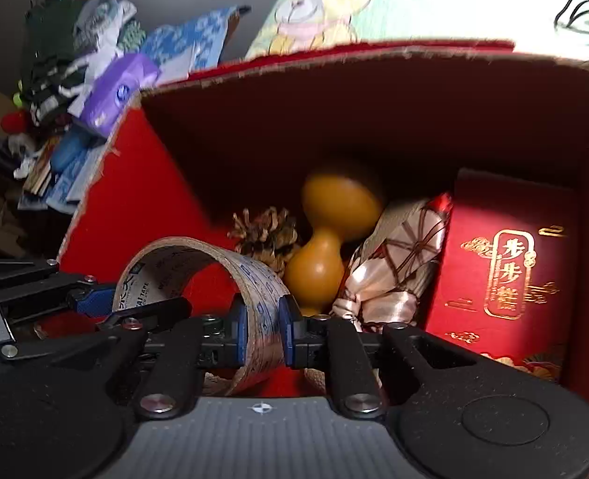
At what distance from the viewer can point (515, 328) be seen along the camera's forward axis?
14.7cm

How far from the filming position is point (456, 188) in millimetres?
187

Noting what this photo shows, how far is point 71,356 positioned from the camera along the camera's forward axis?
0.217 ft

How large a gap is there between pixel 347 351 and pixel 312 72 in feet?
0.443

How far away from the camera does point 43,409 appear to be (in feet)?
0.146

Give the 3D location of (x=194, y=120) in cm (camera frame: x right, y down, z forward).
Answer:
(-7.1, -8.4, 23.3)

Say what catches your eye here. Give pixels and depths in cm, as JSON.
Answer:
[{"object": "gourd", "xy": [337, 202], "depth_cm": 20.9}, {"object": "tape roll", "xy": [187, 268], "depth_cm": 17.2}]

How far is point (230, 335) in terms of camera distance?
0.098 metres

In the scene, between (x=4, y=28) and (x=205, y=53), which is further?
(x=4, y=28)

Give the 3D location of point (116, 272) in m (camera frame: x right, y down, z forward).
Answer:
(-0.126, 0.025, 0.227)

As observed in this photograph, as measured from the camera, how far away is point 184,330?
0.088 m

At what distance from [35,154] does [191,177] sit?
674 mm

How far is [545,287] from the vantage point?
0.478ft

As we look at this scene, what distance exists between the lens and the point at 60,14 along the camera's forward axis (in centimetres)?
45.0

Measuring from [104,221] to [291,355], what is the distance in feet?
0.581

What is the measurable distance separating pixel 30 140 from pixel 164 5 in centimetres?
50.5

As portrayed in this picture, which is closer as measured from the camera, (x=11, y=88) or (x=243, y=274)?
(x=243, y=274)

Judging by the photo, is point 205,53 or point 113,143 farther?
point 205,53
